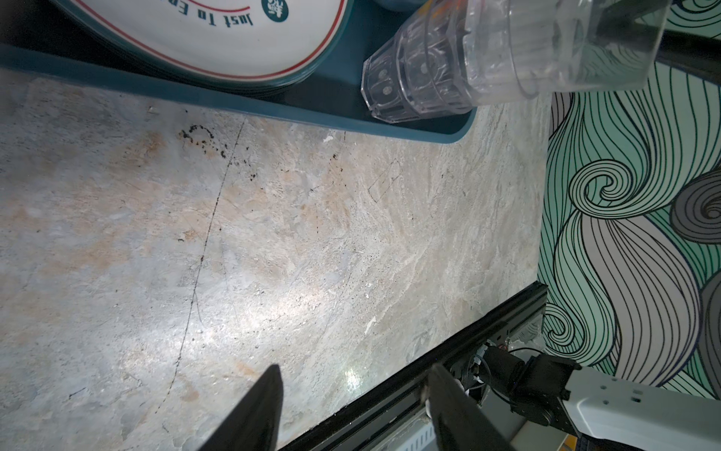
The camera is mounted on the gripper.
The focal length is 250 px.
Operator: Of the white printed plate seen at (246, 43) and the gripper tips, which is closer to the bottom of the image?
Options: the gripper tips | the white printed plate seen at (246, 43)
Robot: the gripper tips
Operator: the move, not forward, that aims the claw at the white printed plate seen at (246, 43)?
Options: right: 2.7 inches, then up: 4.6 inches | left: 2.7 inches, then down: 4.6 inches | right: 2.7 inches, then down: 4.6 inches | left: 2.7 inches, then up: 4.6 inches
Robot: left: 2.7 inches, then up: 4.6 inches
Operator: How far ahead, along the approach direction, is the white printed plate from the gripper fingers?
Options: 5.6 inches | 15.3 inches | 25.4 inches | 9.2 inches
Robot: 5.6 inches
